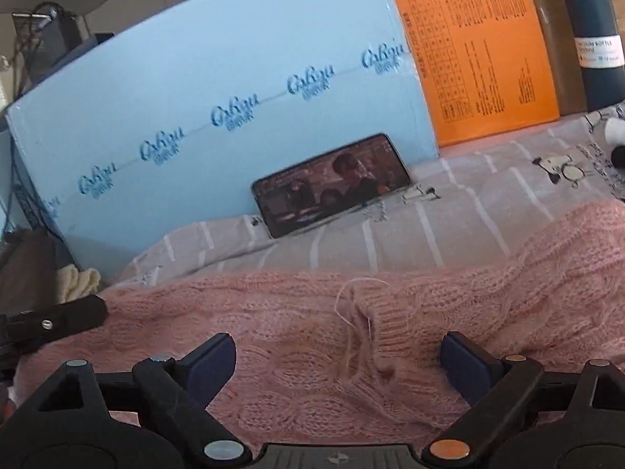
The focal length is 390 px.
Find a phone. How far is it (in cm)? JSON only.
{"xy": [355, 174], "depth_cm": 39.7}
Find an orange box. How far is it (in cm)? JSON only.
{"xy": [464, 2], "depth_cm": 39.2}
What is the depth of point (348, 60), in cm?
37.7
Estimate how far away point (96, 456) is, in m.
0.048
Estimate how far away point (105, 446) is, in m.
0.051
